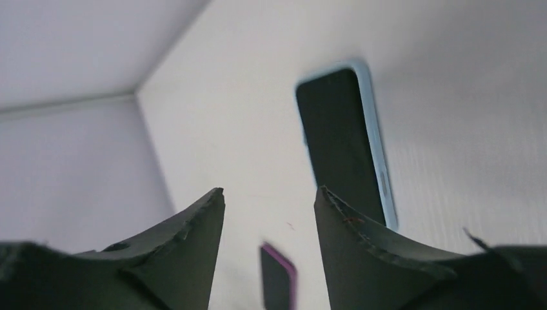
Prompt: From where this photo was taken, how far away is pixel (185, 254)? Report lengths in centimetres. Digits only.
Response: 8.1

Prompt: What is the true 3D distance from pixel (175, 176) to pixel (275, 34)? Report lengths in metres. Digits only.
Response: 0.487

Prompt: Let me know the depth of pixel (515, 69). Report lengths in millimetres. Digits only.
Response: 147

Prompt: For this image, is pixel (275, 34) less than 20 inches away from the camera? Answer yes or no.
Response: Yes.

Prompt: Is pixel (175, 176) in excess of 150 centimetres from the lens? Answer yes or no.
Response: No.

